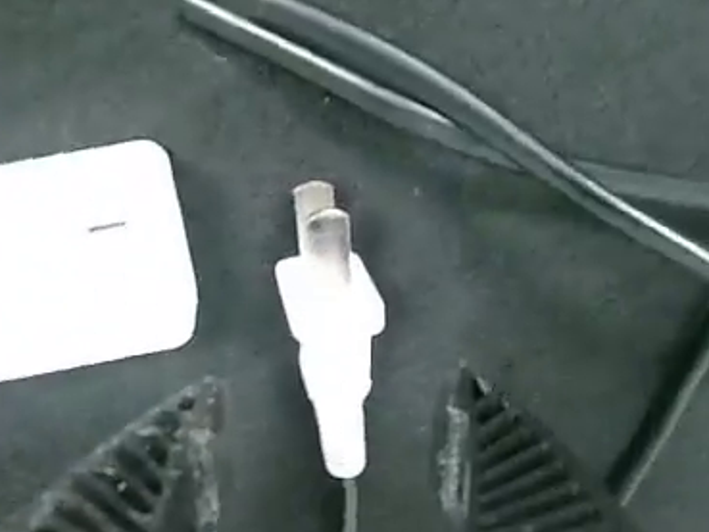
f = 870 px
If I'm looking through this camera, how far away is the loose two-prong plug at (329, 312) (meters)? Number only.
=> 0.142
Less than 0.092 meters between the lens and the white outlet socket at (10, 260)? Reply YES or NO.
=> NO
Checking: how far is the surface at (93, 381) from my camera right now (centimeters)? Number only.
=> 15.1
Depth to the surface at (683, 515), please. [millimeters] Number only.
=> 183
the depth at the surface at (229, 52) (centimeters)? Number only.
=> 13.7
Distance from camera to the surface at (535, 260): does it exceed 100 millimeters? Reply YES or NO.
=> YES
